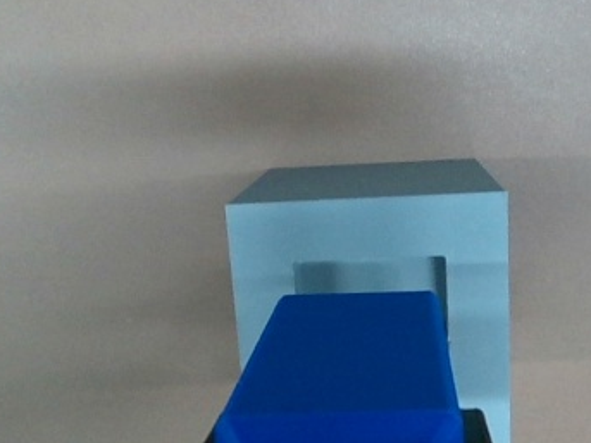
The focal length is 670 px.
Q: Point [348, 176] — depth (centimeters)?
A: 25.7cm
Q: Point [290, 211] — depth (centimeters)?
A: 21.4cm
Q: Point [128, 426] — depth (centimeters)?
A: 33.1cm
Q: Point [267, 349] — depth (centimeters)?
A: 16.0cm
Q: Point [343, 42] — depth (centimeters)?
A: 27.8cm
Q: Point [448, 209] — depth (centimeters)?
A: 20.6cm
